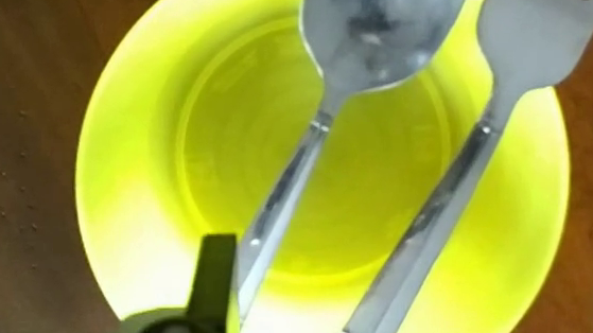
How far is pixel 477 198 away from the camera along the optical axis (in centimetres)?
22.8

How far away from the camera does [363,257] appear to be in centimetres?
24.4

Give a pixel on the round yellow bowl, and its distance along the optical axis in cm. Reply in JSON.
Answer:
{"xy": [125, 152], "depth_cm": 20.7}

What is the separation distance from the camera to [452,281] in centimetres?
22.6

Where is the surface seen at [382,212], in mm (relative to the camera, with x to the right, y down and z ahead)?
(26, 14, 241)

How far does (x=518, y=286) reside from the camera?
0.662 ft

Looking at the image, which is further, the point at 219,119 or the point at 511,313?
the point at 219,119

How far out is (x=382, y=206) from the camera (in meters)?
0.24

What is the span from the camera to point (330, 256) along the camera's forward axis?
0.24m

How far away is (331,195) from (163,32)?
0.254 ft

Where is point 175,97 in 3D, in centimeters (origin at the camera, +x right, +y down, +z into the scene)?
(-3.5, -2.0, 22.6)

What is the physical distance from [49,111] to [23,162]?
1.8cm

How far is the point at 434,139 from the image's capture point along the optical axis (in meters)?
0.24

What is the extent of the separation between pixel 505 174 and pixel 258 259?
76 mm

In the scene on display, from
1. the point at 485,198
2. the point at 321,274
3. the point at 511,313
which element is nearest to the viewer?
the point at 511,313

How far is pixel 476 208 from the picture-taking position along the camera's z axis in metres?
0.23

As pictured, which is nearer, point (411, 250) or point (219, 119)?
point (411, 250)

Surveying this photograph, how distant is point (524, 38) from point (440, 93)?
0.176 ft

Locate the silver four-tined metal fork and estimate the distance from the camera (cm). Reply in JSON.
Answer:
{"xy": [542, 24], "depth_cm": 17.9}
